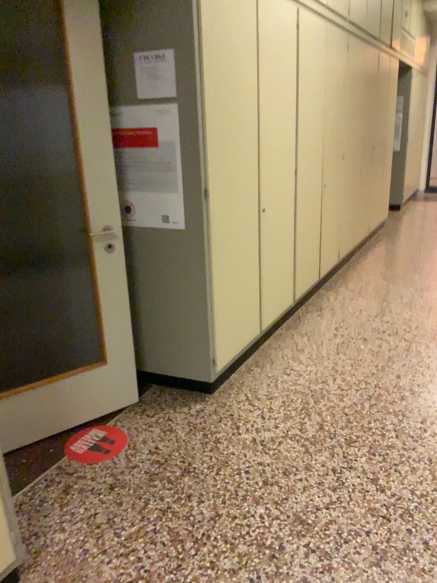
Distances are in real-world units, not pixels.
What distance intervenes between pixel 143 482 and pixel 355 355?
163cm

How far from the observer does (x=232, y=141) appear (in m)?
2.56

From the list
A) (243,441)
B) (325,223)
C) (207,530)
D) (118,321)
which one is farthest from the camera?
(325,223)

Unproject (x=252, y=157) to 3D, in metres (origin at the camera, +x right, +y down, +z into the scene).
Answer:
(0.20, -0.73, 2.79)

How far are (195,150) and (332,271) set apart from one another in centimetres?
277

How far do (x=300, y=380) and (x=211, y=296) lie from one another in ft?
2.50

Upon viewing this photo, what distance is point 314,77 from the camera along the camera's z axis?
3.62 metres

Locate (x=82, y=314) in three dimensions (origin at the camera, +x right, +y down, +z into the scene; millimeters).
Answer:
(-800, 172, 2871)

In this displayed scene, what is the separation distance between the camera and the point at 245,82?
8.55 feet

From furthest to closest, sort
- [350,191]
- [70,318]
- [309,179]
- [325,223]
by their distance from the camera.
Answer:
[350,191]
[325,223]
[309,179]
[70,318]

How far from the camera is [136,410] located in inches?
104

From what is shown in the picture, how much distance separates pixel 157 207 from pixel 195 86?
602 mm

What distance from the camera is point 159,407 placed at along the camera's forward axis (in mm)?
2643

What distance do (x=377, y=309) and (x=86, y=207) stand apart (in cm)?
248

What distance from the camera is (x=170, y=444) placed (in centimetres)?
232

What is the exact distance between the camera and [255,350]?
3180 mm

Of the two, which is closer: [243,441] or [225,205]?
[243,441]

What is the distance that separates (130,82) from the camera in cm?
230

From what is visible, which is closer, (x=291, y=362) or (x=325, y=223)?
(x=291, y=362)

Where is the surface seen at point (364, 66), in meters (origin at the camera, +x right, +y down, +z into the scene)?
(1.45, -2.17, 4.82)

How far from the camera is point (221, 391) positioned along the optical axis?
2.75 m

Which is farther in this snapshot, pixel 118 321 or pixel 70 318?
pixel 70 318

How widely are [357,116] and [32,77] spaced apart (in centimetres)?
342
